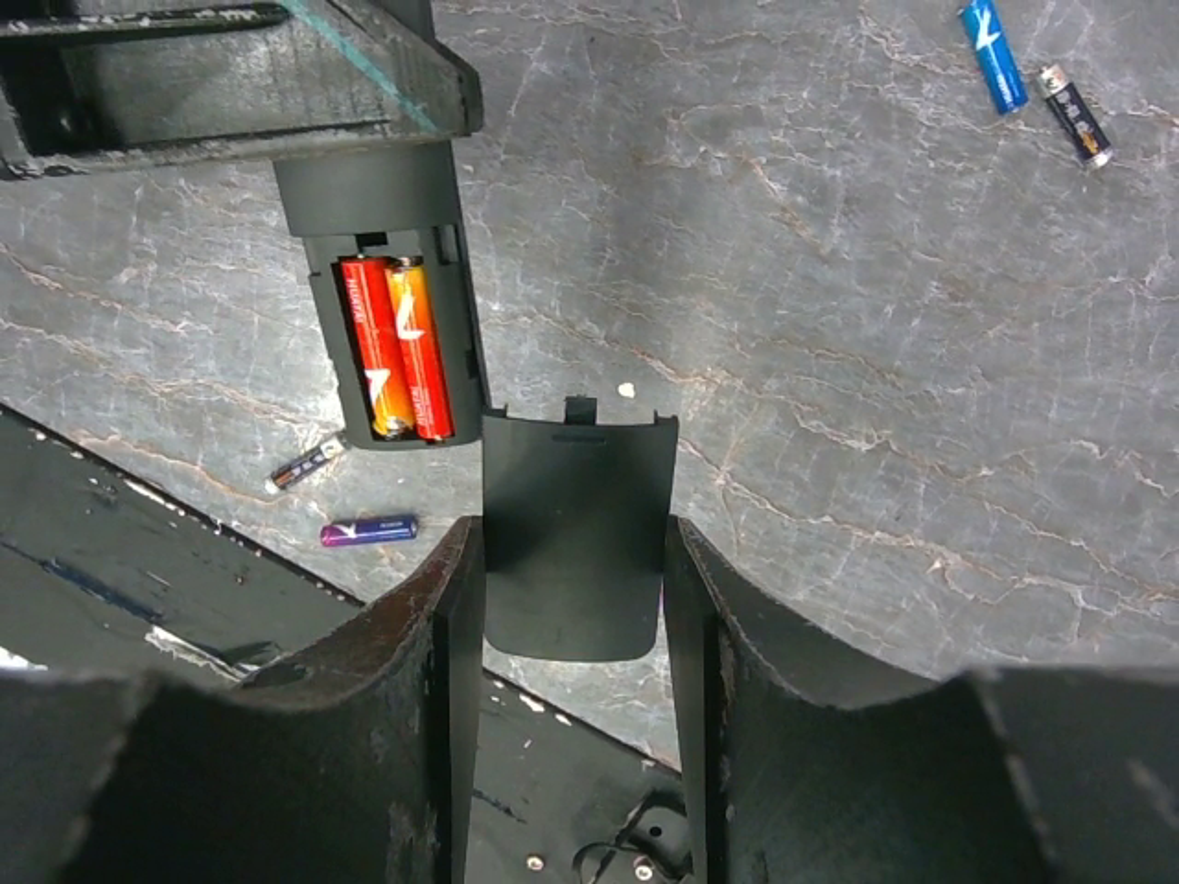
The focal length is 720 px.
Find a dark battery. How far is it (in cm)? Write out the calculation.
Pixel: (1058, 91)
Endpoints: (1046, 68), (1103, 165)
Size in pixels = sqrt((1103 - 1046)^2 + (165 - 68)^2) = 113 px
Physical size: about 4.2 cm
Depth = focal length * physical size / size in pixels = 720 * 4.2 / 113 = 26.8 cm
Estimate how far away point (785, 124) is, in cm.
28.1
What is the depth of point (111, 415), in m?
0.329
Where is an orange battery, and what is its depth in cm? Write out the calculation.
Pixel: (408, 275)
Endpoints: (402, 258), (437, 438)
Size in pixels = sqrt((437 - 402)^2 + (438 - 258)^2) = 183 px
Physical size: about 4.4 cm
Depth = focal length * physical size / size in pixels = 720 * 4.4 / 183 = 17.3 cm
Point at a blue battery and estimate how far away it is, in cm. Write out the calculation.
Pixel: (382, 529)
Endpoints: (320, 535), (417, 526)
Size in pixels = sqrt((417 - 320)^2 + (535 - 526)^2) = 97 px
Physical size: about 4.5 cm
Depth = focal length * physical size / size in pixels = 720 * 4.5 / 97 = 33.4 cm
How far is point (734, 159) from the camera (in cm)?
28.5
